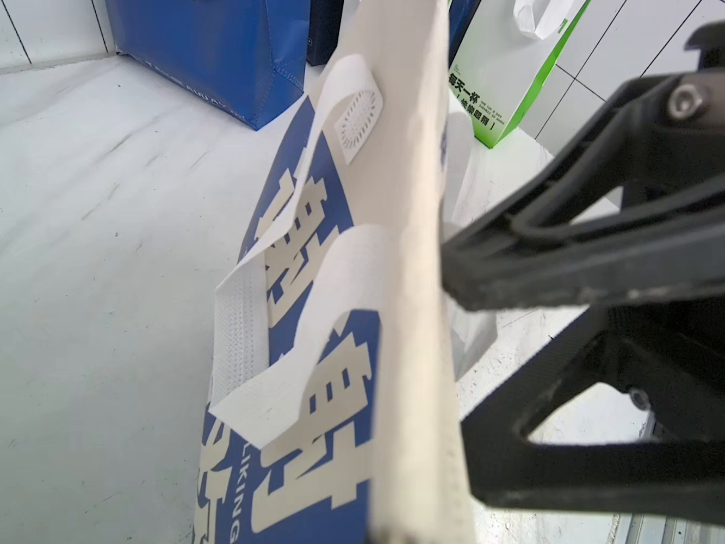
z offset the spot at pixel (37,15) from the spot at pixel (41,427): 171 millimeters
farther of the spot at pixel (31,384) and the spot at pixel (563,53): The spot at pixel (563,53)
direct distance the spot at pixel (298,270)–the spot at pixel (31,384): 233 millimeters
farther target (the spot at pixel (298,270), the spot at pixel (144,69)): The spot at pixel (144,69)
distance from camera to the spot at pixel (567,59): 560 millimeters
estimated 3D distance, the spot at pixel (563,53) to the spot at pixel (144,69): 603 millimeters
line length the spot at pixel (41,427) to the spot at pixel (567,59): 744 millimeters
